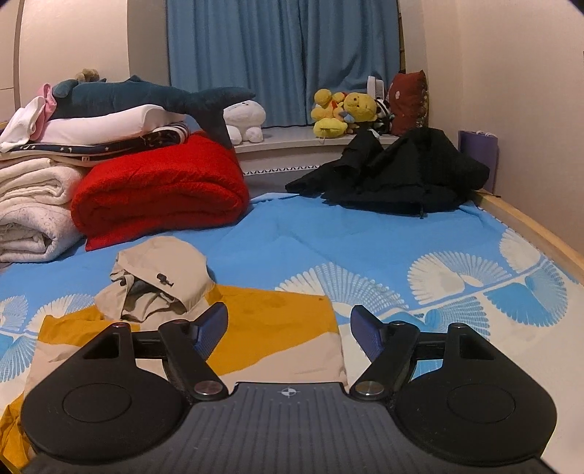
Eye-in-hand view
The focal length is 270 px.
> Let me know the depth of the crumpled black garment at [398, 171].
83.6 cm.
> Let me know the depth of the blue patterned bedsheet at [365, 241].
68.0 cm.
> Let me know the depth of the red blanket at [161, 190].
70.2 cm.
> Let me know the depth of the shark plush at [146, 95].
76.0 cm.
